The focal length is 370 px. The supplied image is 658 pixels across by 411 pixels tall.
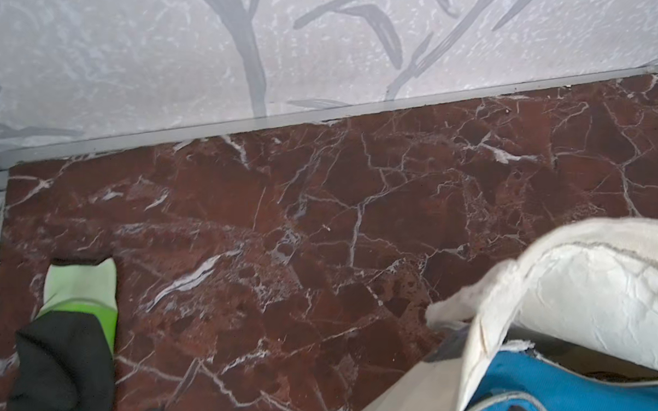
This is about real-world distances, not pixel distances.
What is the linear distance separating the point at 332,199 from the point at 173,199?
20.7 cm

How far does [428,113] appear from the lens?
0.559 m

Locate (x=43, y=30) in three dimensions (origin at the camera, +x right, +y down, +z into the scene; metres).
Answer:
(-0.293, -0.168, 0.387)

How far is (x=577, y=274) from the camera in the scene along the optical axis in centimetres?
24.2

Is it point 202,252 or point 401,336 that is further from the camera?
point 202,252

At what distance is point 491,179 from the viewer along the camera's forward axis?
1.696 ft

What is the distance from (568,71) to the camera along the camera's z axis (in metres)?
0.622

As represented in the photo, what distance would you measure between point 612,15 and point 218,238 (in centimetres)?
63.1

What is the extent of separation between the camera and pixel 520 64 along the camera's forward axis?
58.4cm

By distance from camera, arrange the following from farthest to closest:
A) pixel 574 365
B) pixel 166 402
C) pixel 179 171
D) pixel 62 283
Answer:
pixel 179 171 → pixel 62 283 → pixel 166 402 → pixel 574 365

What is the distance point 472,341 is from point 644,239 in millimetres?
132

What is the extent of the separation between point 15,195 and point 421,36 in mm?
560

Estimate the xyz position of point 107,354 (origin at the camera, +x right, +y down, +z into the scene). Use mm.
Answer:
(-235, 149, 389)

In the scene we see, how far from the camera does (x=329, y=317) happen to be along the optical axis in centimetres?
42.8

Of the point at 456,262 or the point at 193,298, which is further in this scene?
the point at 456,262

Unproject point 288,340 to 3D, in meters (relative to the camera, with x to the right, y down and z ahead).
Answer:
(-0.046, 0.144, 0.416)

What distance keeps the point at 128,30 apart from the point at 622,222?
1.555 ft

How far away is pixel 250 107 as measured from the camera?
0.542m

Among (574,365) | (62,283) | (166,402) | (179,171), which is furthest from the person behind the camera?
(179,171)

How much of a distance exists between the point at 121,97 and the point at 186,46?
0.118 metres

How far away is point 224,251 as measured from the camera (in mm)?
455

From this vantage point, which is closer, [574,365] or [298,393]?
[574,365]

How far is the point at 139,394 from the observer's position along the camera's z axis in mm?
389
